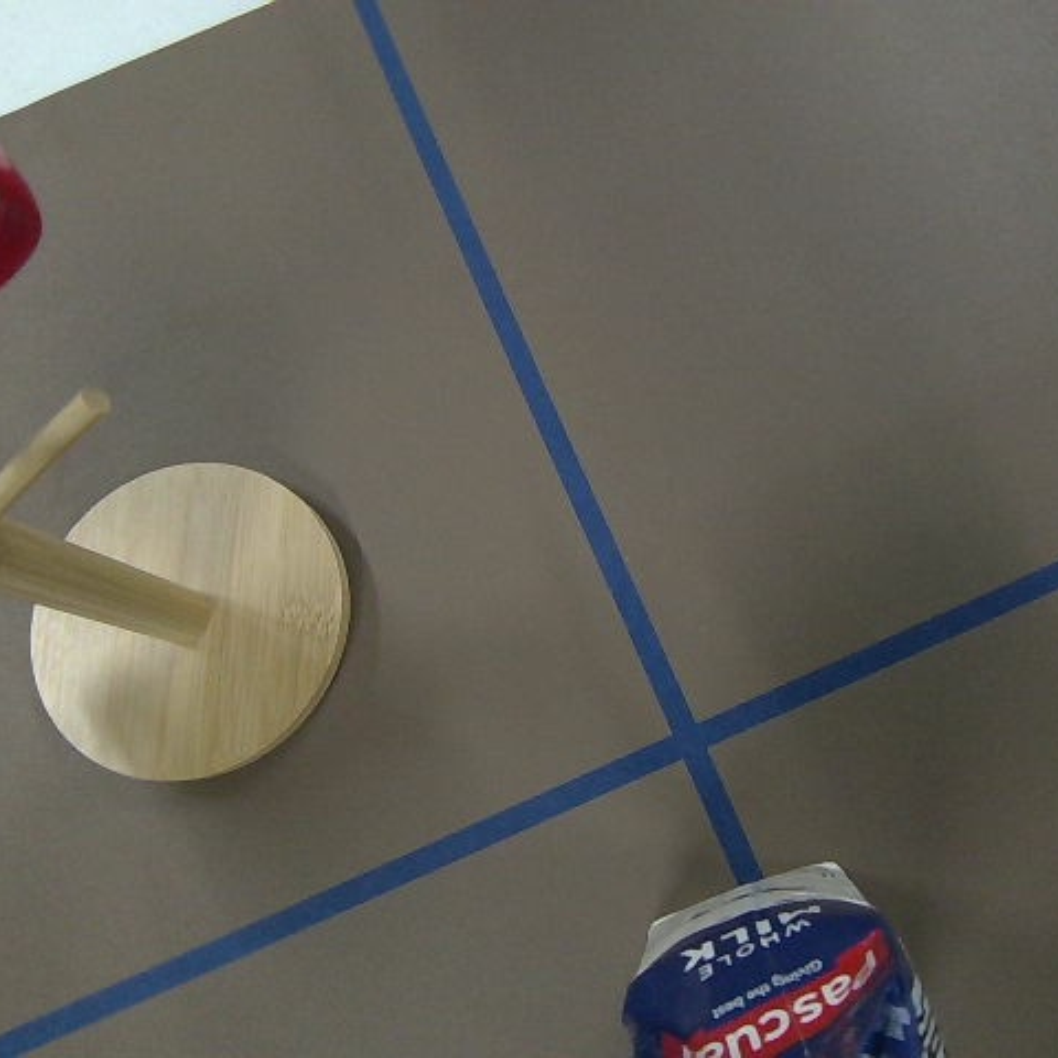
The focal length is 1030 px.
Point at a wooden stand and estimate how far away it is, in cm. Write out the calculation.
Pixel: (190, 622)
Opposite edges: (41, 692), (276, 483)
Span in the image = √((276 − 41)² + (692 − 483)²) = 314 px
Actual span ≈ 12.3 cm
Depth = focal length × actual span ÷ span in the image = 1030 × 12.3 ÷ 314 = 40.3 cm
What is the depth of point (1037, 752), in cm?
38.3
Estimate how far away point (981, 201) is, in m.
0.44
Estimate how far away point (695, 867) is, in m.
0.38
